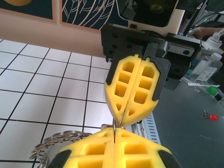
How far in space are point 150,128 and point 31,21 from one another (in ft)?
2.248

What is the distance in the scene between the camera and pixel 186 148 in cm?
42.9

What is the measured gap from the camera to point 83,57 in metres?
0.663

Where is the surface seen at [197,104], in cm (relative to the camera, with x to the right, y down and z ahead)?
(38.1, 8.7, 60.5)

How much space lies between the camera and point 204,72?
68.8cm

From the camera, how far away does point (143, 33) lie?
5.58 inches

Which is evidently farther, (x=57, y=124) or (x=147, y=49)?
(x=57, y=124)

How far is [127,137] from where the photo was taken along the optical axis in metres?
0.077

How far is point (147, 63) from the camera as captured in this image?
0.128m

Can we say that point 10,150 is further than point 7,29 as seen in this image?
No

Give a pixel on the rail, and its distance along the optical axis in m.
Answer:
[150, 128], 0.456 m

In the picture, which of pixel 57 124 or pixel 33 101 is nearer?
pixel 57 124

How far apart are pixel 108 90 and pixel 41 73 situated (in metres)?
0.476

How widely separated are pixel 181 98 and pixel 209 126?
0.467ft

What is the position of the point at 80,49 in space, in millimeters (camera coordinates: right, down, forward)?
(-166, -186, 731)

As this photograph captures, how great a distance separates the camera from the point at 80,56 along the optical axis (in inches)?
26.08

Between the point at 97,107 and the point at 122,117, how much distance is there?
0.353 metres

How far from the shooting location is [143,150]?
0.227 feet
